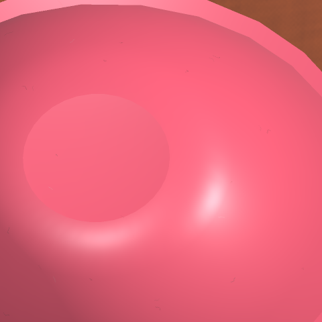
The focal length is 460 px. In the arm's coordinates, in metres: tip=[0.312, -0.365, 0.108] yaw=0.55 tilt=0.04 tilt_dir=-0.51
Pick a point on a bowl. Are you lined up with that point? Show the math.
Bowl: pixel (105, 170)
Spot straight below the gripper: (120, 129)
Error right in the image ≈ -0.005 m
Error up in the image ≈ -0.016 m
Image right, in the arm's axes = (cos(yaw), sin(yaw)) = (cos(0.55), sin(0.55)) = (0.853, 0.523)
Image up, in the arm's axes = (-sin(yaw), cos(yaw)) = (-0.523, 0.853)
Move = error right × image right + error up × image up = -0.005 × (0.853, 0.523) + (-0.016) × (-0.523, 0.853) = (0.004, -0.016) m
Target = tip + move = (0.312, -0.365) + (0.004, -0.016) = (0.316, -0.381) m
Distance to move = √(0.004² + (-0.016)²) = 0.016 m
Lined up (within 0.02 m)? 0.016 < 0.02, so yes
